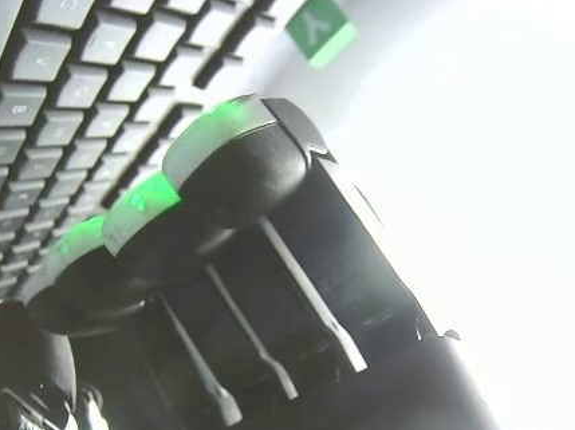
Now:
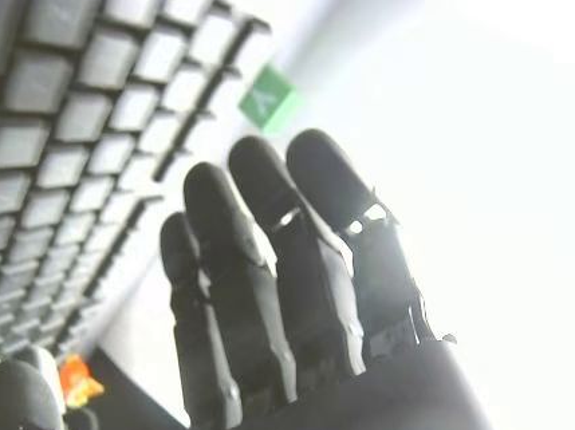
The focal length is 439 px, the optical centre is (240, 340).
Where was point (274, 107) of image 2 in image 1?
[326, 37]
